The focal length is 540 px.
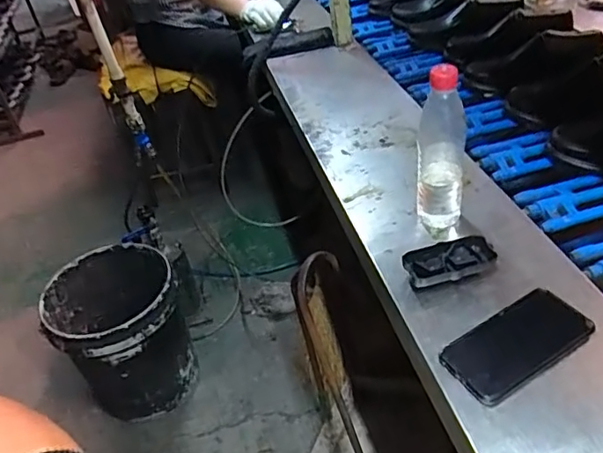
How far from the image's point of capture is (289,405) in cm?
142.8

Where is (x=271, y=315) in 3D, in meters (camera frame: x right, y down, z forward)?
(-0.093, 0.275, 1.681)

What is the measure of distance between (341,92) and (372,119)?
0.548 ft

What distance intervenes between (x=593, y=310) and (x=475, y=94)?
26.38 inches

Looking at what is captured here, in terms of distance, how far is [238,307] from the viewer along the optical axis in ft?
5.64

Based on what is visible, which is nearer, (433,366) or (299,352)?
(433,366)

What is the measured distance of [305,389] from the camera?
4.688 ft

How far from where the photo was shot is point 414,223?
2.573ft

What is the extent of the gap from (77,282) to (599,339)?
122.5cm

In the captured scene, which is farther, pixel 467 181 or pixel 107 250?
pixel 107 250

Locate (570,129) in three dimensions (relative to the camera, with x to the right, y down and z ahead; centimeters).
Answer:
(44.7, -16.2, 89.3)

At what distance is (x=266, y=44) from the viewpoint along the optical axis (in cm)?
134.5

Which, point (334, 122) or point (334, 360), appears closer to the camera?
point (334, 122)

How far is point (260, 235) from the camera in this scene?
6.228 ft

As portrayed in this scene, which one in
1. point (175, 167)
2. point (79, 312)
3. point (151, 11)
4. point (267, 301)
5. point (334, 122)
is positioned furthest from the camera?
point (175, 167)

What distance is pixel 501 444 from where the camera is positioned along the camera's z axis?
1.679 feet

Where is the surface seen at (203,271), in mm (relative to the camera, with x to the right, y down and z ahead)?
(-329, 149, 1818)

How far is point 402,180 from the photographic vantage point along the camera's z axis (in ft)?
2.78

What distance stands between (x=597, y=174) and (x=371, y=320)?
547 millimetres

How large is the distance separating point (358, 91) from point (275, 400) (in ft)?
2.76

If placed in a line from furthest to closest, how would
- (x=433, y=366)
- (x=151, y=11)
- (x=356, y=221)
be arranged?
(x=151, y=11) > (x=356, y=221) > (x=433, y=366)

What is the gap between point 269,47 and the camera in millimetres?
1342

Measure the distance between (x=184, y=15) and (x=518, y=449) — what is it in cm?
179.4
